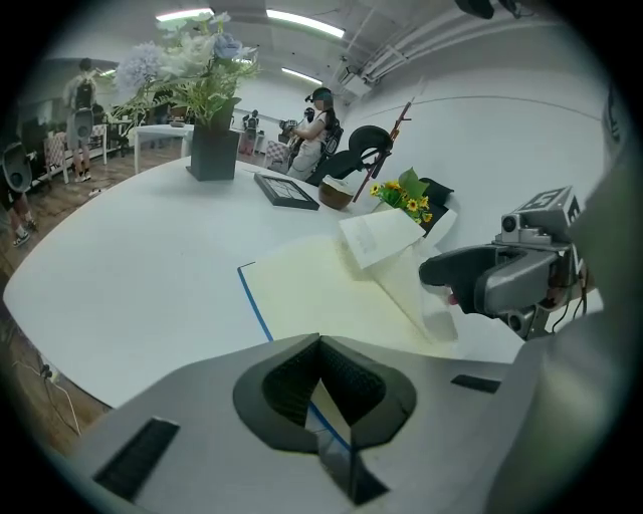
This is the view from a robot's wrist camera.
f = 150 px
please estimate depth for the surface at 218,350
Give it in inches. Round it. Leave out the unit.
3
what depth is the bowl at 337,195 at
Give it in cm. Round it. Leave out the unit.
37
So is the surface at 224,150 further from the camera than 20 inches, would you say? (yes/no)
no
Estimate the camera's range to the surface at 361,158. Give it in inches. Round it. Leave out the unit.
22
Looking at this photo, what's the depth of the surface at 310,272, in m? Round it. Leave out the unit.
0.17
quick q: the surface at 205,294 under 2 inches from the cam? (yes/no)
no
